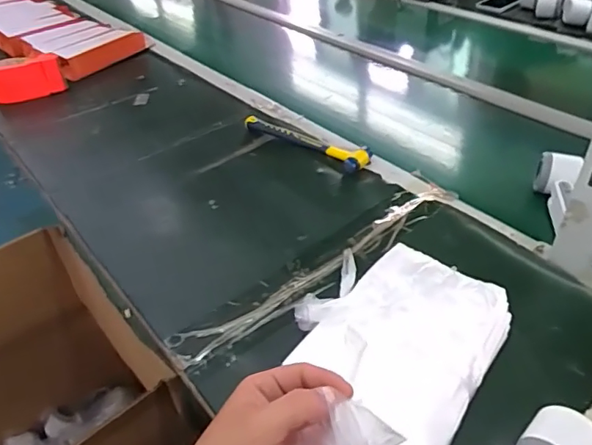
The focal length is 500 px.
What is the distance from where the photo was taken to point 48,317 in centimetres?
93.4

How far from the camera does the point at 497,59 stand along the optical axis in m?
1.808

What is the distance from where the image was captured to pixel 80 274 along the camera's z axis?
0.875 metres

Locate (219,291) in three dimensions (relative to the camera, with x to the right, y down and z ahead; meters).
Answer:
(-0.093, 0.084, 0.612)

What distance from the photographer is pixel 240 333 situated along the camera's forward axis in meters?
0.557

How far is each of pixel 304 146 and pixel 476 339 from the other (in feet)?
1.492

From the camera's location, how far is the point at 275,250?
66.9 cm

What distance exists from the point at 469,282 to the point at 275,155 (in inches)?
16.03

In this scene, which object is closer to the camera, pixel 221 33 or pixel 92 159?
pixel 92 159

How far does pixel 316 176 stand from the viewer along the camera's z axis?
773 millimetres

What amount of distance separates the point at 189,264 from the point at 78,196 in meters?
0.253

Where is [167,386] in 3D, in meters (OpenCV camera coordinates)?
(-0.161, 0.205, 0.630)

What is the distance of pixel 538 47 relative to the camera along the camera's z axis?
1725 millimetres

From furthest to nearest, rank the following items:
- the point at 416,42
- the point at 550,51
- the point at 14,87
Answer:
1. the point at 550,51
2. the point at 416,42
3. the point at 14,87

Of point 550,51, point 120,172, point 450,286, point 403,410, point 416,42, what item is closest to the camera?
point 403,410

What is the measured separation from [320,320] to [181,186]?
0.378m

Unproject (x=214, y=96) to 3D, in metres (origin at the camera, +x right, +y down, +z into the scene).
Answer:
(-0.166, -0.257, 1.015)

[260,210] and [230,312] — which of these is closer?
[230,312]

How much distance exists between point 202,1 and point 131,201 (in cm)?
113.7

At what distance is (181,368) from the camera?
1.746 ft

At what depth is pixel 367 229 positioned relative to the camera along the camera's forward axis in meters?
0.673

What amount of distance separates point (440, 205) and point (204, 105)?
1.718ft

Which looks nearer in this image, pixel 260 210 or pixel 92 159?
pixel 260 210
